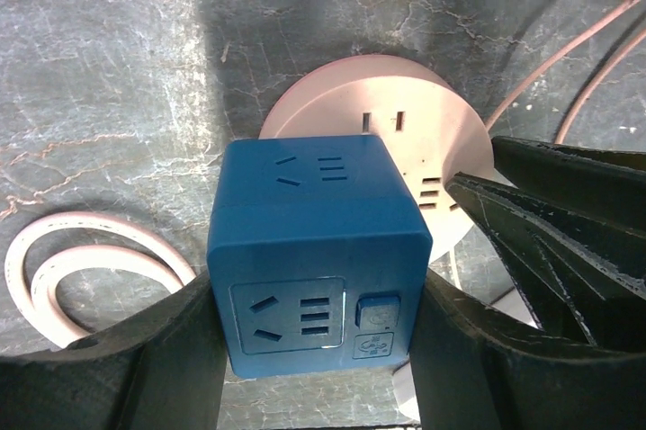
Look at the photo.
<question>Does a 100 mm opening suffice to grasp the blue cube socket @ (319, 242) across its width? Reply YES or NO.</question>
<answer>YES.</answer>
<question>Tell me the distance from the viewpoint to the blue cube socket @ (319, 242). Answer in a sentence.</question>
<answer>The blue cube socket @ (319, 242) has a depth from the camera of 9.7 cm.</answer>
